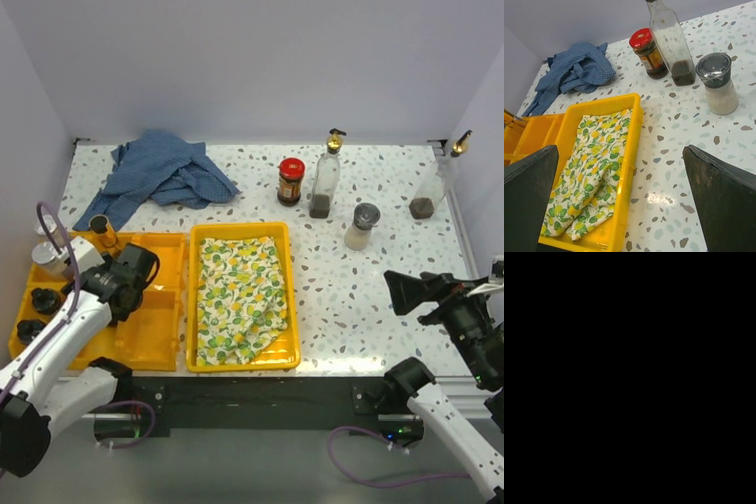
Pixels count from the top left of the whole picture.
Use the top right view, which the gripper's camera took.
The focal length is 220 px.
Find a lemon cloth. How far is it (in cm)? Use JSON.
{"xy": [592, 169], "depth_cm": 51.0}
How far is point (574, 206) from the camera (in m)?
0.490
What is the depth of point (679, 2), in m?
0.702
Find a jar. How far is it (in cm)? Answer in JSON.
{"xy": [648, 52], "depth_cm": 55.9}
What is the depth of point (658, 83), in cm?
62.7
